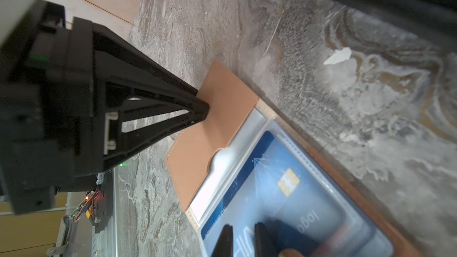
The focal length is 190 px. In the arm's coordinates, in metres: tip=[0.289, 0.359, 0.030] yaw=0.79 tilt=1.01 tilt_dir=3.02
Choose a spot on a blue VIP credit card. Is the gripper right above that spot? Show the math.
Blue VIP credit card: pixel (282, 193)
Spot straight below the gripper: (255, 230)
Error right in the picture ≈ 0.017 m
Error up in the picture ≈ 0.018 m
Picture right, in the arm's axes = (cos(yaw), sin(yaw)) = (cos(0.79), sin(0.79)) = (0.704, 0.710)
Picture up, in the arm's axes = (-sin(yaw), cos(yaw)) = (-0.710, 0.704)
Move = error right × picture right + error up × picture up = 0.017 × (0.704, 0.710) + 0.018 × (-0.710, 0.704) = (-0.001, 0.025) m
Goal = tip + move = (0.289, 0.359) + (-0.001, 0.025) = (0.288, 0.384) m
Distance to move = √((-0.001)² + 0.025²) = 0.025 m
Lined up (within 0.02 m)? 0.025 ≥ 0.02, so no
